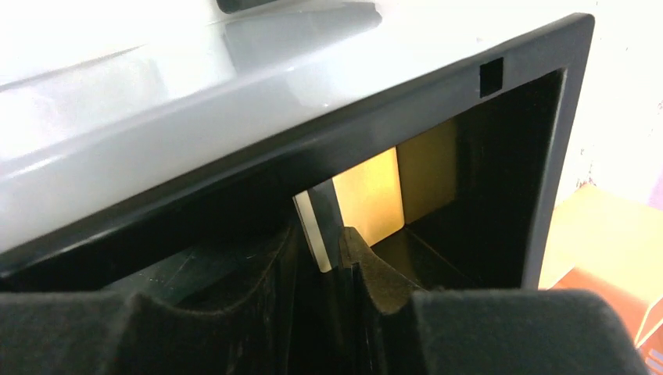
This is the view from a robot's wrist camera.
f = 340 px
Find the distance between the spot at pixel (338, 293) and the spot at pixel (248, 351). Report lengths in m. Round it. 0.11
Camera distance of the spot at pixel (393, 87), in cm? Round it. 6
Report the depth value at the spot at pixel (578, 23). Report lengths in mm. 75
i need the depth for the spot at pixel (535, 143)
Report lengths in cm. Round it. 10
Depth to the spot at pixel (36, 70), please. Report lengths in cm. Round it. 9
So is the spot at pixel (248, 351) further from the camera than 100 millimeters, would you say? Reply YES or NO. NO.
